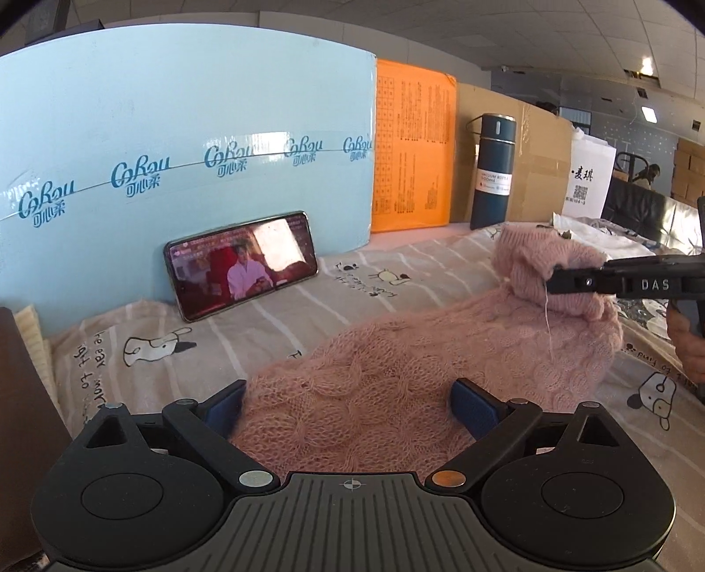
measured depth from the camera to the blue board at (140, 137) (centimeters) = 20.2
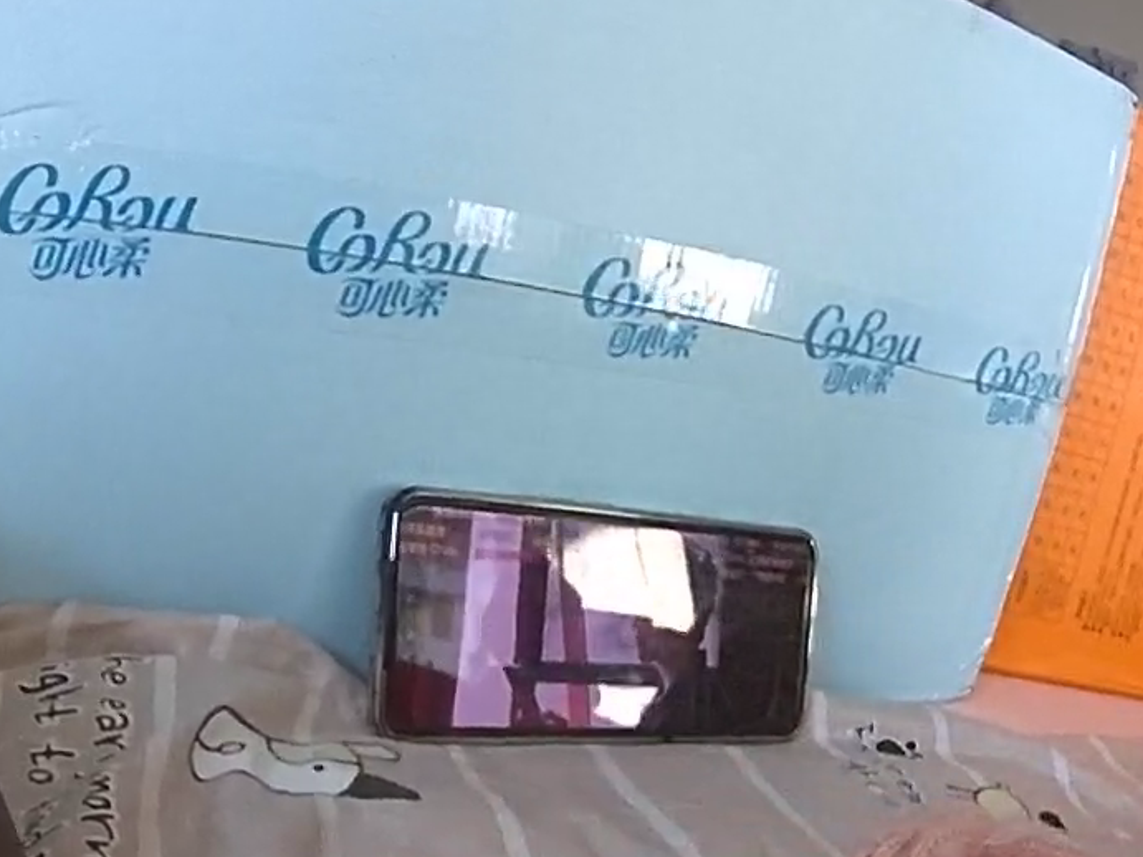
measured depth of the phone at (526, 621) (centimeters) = 38.2
